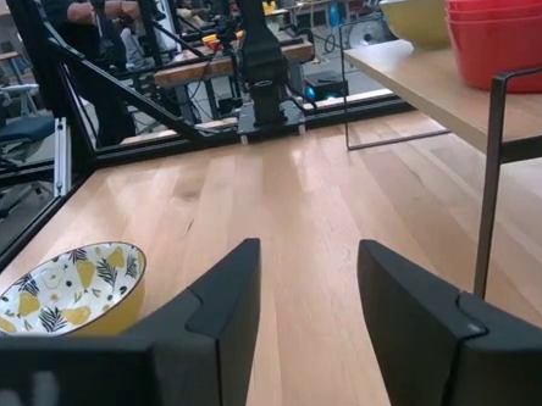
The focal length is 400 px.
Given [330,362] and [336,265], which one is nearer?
[330,362]

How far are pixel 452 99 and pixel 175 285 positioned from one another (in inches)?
11.62

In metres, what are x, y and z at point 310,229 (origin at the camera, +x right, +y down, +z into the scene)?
(0.043, 0.030, 0.438)

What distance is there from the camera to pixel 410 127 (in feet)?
2.133

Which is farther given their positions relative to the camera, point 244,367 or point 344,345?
point 344,345

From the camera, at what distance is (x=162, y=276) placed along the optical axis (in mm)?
412

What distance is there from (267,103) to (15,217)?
1.551 feet

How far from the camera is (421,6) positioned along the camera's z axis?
1.386 feet

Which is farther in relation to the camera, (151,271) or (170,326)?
(151,271)

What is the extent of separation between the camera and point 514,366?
1.90 inches

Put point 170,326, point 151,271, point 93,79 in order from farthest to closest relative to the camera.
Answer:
point 93,79 > point 151,271 > point 170,326

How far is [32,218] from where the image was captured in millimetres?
647

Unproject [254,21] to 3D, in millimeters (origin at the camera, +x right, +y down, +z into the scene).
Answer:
(-27, -298, 652)

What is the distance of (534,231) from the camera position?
0.363 metres

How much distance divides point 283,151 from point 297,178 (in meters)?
0.117

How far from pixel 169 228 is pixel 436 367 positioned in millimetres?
465

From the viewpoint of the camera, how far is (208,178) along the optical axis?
0.627m

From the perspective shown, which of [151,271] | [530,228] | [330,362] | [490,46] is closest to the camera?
[490,46]

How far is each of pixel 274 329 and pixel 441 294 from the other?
261 mm

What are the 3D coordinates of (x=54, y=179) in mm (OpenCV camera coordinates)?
(-404, -43, 739)

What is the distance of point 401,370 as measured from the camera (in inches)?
3.17

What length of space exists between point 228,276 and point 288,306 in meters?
0.268

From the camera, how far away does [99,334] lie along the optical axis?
0.277 meters
